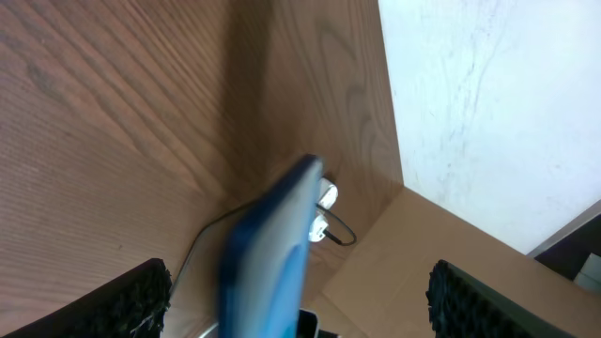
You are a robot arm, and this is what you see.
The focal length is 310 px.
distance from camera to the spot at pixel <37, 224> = 10.1 in
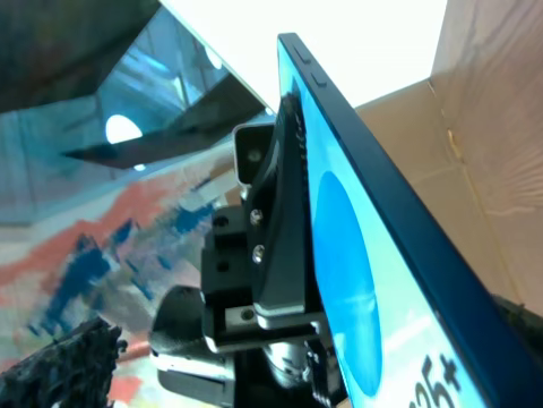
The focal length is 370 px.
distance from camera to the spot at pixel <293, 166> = 5.5 in
